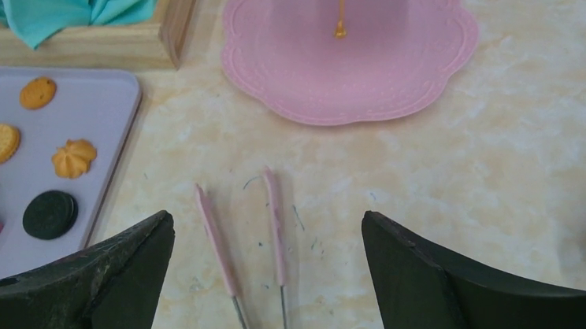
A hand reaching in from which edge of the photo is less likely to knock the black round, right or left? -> right
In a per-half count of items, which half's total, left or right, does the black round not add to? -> right
